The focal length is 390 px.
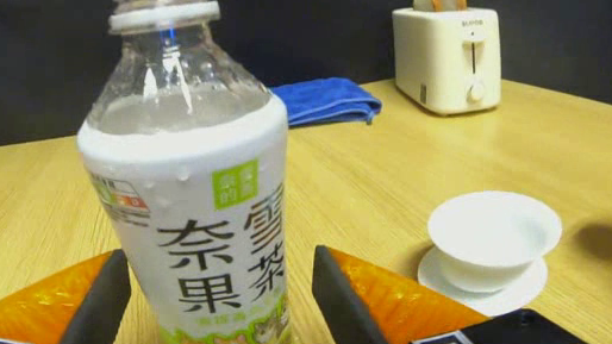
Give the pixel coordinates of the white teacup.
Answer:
[493,235]

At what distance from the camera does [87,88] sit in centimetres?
55.1

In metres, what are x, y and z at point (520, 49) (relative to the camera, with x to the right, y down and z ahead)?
(0.537, -0.288, 0.773)

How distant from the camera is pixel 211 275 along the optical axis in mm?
107

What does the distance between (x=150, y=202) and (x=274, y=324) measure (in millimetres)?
82

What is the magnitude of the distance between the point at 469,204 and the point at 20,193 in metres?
0.48

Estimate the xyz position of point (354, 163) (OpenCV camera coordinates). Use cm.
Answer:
(5.6, -0.9, 44.1)

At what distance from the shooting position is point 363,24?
660 millimetres

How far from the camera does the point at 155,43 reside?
89 millimetres

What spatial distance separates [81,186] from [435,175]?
1.361 feet

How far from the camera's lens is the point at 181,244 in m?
0.10

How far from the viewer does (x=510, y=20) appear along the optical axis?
2.425 feet

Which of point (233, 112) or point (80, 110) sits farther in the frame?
point (80, 110)

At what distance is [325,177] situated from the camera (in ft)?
1.35

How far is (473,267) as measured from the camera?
195 millimetres

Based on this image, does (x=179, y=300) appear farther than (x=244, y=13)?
No

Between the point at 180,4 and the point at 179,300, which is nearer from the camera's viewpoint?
the point at 180,4

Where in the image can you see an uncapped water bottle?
(193, 217)

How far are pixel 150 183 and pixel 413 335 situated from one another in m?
0.09
